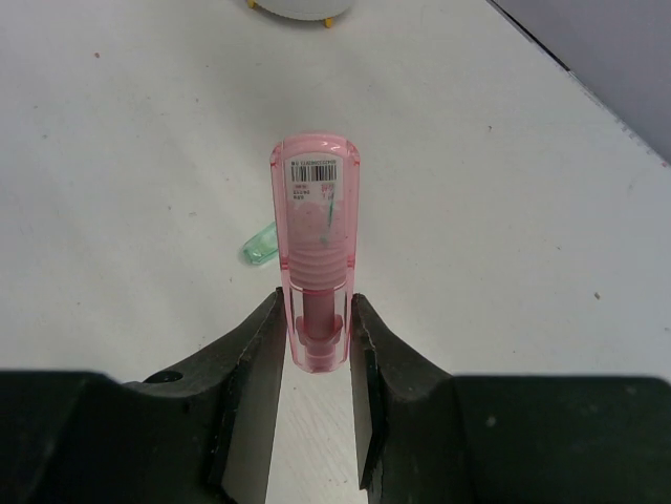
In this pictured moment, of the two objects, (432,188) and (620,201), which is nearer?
(432,188)

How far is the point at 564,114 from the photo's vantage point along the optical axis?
1.608ft

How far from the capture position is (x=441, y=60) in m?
0.489

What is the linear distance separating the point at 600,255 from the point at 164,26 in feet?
1.654

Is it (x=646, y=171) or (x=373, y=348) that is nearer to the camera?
(x=373, y=348)

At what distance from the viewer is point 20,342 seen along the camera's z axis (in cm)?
27.5

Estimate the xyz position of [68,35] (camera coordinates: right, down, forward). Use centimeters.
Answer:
(-26.0, -21.7, 39.5)

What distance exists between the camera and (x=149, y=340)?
0.957 ft

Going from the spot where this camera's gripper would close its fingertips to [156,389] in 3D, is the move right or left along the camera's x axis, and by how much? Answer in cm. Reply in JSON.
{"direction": "left", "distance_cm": 2.0}

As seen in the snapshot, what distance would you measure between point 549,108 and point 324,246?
480 millimetres

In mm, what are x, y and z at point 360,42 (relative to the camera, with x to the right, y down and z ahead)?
(28, -250, 473)

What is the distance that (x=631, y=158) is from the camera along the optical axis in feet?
1.577

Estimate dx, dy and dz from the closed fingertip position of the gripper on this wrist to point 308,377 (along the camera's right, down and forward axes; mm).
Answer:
(-14, 71, 153)

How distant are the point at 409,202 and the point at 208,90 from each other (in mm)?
224

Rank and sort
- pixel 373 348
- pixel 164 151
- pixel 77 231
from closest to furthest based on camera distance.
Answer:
1. pixel 373 348
2. pixel 77 231
3. pixel 164 151

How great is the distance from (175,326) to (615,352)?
1.229 ft

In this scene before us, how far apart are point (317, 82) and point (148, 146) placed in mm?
184

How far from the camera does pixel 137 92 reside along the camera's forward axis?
0.382 meters

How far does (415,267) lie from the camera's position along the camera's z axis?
360 millimetres

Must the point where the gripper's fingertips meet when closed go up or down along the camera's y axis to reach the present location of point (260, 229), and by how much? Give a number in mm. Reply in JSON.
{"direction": "up", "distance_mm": 41}

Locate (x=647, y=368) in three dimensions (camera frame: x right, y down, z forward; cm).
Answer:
(27.8, 9.8, 36.2)

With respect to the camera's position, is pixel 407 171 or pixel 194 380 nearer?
pixel 194 380

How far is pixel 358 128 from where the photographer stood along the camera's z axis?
415 millimetres

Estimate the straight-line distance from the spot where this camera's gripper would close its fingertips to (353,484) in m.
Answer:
0.189

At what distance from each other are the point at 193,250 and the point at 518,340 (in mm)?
281

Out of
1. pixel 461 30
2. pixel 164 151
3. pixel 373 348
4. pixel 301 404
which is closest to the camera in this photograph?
pixel 373 348

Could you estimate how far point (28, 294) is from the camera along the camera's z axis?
0.289m
